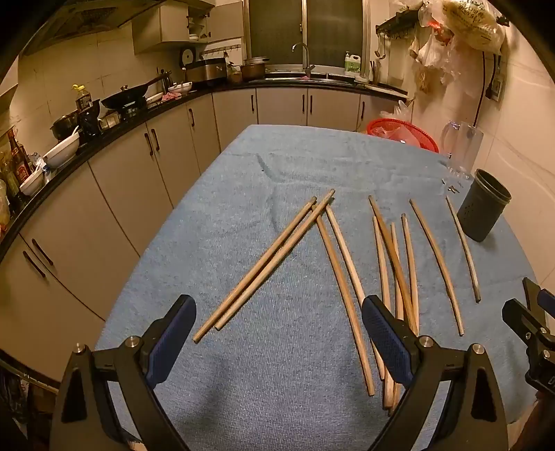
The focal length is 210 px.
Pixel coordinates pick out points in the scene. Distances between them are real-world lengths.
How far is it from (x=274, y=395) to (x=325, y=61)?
2.23m

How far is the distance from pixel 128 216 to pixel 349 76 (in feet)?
6.52

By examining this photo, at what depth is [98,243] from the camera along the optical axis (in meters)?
0.65

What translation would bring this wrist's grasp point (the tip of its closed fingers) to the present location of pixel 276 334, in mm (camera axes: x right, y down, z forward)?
(0, 48, 41)

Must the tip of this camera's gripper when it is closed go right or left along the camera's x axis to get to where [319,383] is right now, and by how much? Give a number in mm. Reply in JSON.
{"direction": "right", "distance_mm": 34}

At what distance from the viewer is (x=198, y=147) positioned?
1336 mm

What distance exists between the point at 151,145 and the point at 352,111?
4.223 feet

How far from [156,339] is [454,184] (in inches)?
22.97

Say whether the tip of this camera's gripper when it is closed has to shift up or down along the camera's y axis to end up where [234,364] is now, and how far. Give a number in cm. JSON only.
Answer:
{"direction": "down", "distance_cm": 7.0}

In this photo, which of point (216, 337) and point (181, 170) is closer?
point (216, 337)

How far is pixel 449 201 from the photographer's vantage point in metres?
0.31

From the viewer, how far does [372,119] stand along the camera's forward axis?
1.22 metres

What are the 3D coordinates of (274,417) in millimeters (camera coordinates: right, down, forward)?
(-2, 136, 119)

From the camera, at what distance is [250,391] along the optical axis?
135 millimetres

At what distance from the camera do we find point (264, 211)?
0.934 ft

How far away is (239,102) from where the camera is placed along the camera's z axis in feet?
4.39

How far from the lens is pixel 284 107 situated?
4.325 feet

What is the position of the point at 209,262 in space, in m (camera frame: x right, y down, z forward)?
(-0.074, 0.027, 0.225)

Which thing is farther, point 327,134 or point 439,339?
point 327,134

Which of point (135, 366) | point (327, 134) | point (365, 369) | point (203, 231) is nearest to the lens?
point (135, 366)

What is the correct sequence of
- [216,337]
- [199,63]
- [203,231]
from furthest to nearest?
[199,63] → [203,231] → [216,337]

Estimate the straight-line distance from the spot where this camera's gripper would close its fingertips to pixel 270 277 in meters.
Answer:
0.08

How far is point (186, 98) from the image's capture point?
1.03 m

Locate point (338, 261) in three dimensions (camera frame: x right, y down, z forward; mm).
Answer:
(67, 26, 224)

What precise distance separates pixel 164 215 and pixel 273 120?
1015mm

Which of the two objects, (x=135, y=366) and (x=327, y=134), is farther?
(x=327, y=134)

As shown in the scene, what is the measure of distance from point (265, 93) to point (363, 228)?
4.707 feet
